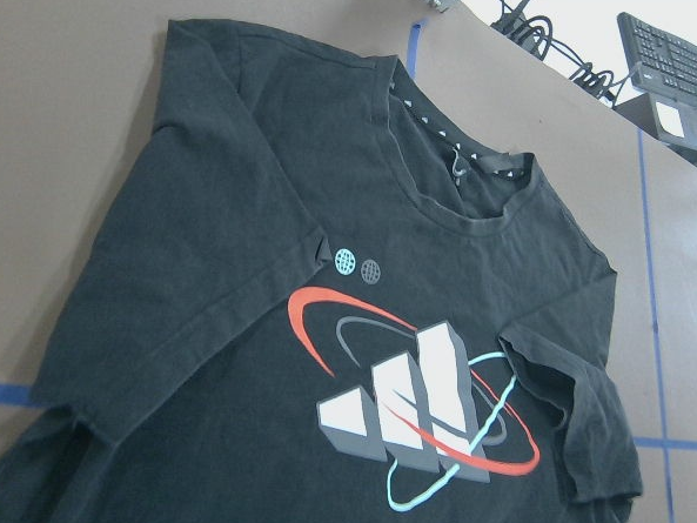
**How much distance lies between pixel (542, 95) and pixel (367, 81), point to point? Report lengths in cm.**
26.1

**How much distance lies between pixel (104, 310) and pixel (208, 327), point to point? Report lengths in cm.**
5.7

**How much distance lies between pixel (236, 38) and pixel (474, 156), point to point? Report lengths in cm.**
23.4

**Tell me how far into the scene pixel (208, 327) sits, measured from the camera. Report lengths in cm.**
31.0

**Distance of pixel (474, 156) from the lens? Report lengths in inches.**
19.4

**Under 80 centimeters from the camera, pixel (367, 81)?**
yes

